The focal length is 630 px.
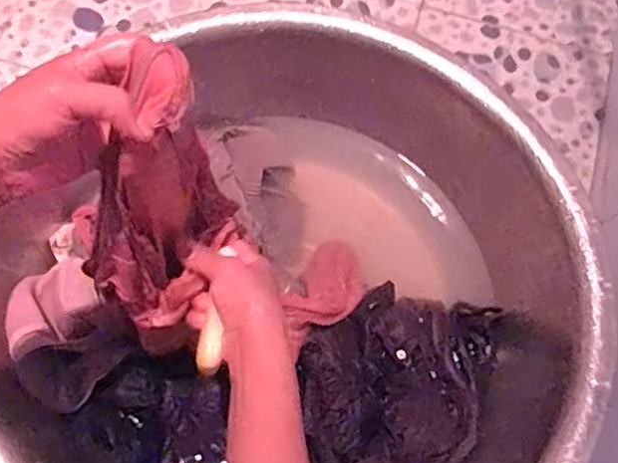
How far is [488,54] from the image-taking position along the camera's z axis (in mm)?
1028

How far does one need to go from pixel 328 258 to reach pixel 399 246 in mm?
134

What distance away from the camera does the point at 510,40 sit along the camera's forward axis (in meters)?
1.045

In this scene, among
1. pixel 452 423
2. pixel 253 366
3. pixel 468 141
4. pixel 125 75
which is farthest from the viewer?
pixel 468 141

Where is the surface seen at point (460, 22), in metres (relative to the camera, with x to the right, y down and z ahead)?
(0.234, -0.326, 1.045)

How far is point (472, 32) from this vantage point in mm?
1040

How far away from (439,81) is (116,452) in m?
0.568

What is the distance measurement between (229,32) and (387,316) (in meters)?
0.397

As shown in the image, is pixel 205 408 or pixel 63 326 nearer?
pixel 63 326

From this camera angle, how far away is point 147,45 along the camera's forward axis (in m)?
0.392

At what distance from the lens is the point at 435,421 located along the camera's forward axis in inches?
27.55

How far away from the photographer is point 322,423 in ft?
2.190

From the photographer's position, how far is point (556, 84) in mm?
1013

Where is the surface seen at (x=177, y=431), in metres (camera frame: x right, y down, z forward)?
(-0.149, 0.229, 0.690)

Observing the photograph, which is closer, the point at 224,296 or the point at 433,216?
the point at 224,296

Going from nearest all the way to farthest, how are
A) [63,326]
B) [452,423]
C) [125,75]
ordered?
[125,75]
[63,326]
[452,423]

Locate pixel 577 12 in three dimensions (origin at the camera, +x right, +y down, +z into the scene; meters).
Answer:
(0.425, -0.347, 1.081)

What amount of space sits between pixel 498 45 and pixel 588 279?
49.6 centimetres

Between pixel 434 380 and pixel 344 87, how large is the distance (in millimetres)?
383

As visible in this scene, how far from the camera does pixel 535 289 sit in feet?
2.545

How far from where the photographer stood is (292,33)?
0.789m

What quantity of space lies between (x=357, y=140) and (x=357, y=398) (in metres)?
0.348
